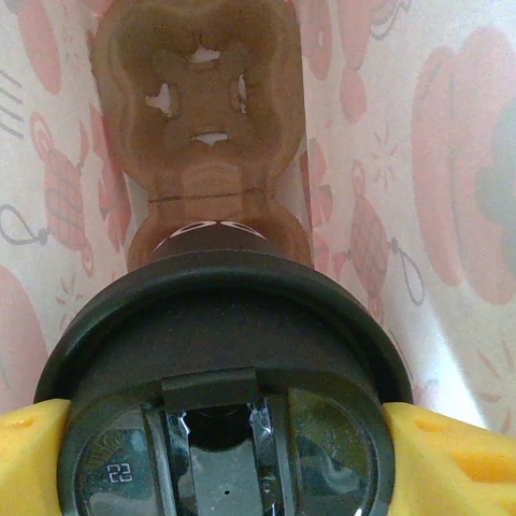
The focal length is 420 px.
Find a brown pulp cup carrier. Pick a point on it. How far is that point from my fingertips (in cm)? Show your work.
Where the fingertips would meet: pixel (224, 424), depth ≈ 9.3 cm
Brown pulp cup carrier: pixel (240, 97), depth ≈ 24.7 cm
Ahead = object depth − fingertip depth = 24.7 − 9.3 = 15.4 cm
Right of the fingertips ≈ 1.0 cm
Down from the fingertips ≈ -13.2 cm
Total distance = √(ahead² + right² + down²) = √(15.4² + 1.0² + (-13.2)²) = 20.3 cm
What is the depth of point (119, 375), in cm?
7.6
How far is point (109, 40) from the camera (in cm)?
20.9
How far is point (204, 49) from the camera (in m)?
0.238
